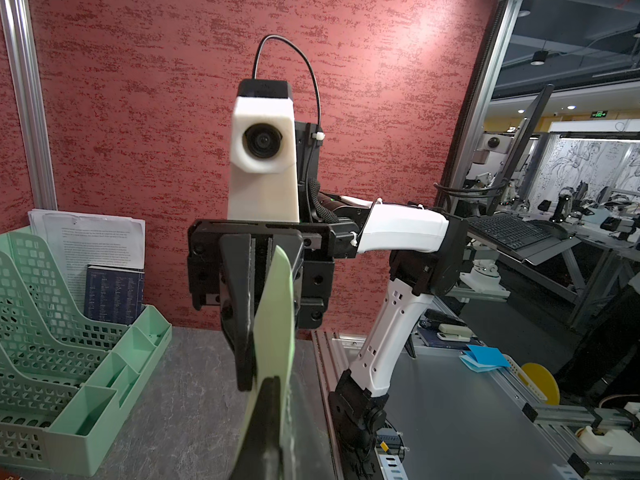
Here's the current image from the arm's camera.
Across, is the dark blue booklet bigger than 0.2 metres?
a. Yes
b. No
b. No
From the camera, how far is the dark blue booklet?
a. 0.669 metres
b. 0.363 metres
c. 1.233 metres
a. 0.669 metres
